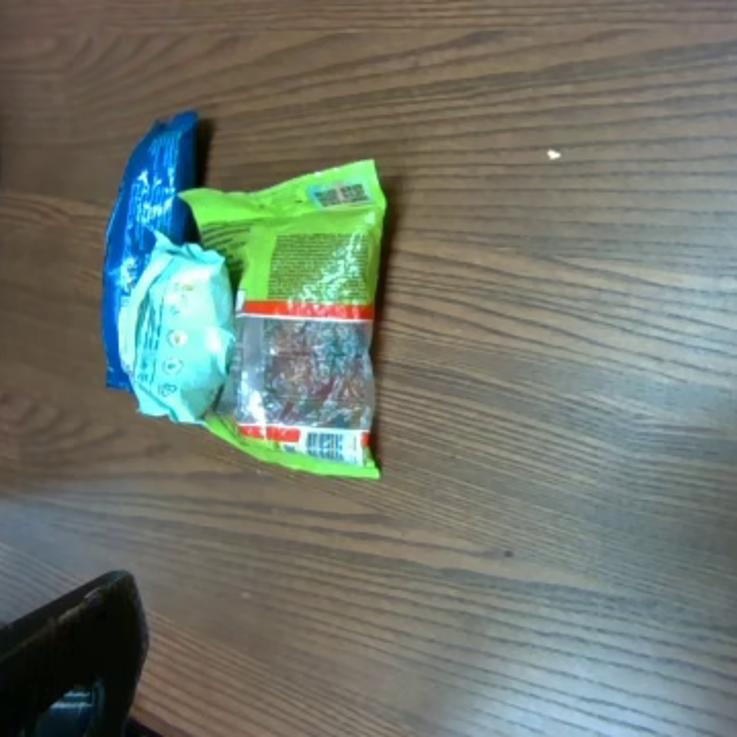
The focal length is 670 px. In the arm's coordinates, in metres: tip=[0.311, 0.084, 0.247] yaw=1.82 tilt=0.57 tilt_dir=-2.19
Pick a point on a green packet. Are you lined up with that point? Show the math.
Green packet: at (291, 232)
Spot straight below the gripper: (657, 434)
Error right in the picture ≈ -0.202 m
Error up in the picture ≈ 0.110 m
Picture right, in the arm's axes = (cos(yaw), sin(yaw)) = (cos(1.82), sin(1.82)) = (-0.247, 0.969)
Picture up, in the arm's axes = (-sin(yaw), cos(yaw)) = (-0.969, -0.247)
Move = error right × picture right + error up × picture up = -0.202 × (-0.247, 0.969) + 0.110 × (-0.969, -0.247) = (-0.057, -0.223) m
Target = tip + move = (0.311, 0.084) + (-0.057, -0.223) = (0.254, -0.139) m
Distance to move = √((-0.057)² + (-0.223)²) = 0.230 m
Lined up (within 0.02 m)? 0.230 ≥ 0.02, so no
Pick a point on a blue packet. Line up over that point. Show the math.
Blue packet: at (150, 213)
Spot straight below the gripper: (657, 434)
Error right in the picture ≈ -0.315 m
Error up in the picture ≈ 0.131 m
Picture right, in the arm's axes = (cos(yaw), sin(yaw)) = (cos(1.82), sin(1.82)) = (-0.247, 0.969)
Picture up, in the arm's axes = (-sin(yaw), cos(yaw)) = (-0.969, -0.247)
Move = error right × picture right + error up × picture up = -0.315 × (-0.247, 0.969) + 0.131 × (-0.969, -0.247) = (-0.049, -0.338) m
Target = tip + move = (0.311, 0.084) + (-0.049, -0.338) = (0.262, -0.254) m
Distance to move = √((-0.049)² + (-0.338)²) = 0.342 m
Already lined up (within 0.02 m)? 0.342 ≥ 0.02, so no
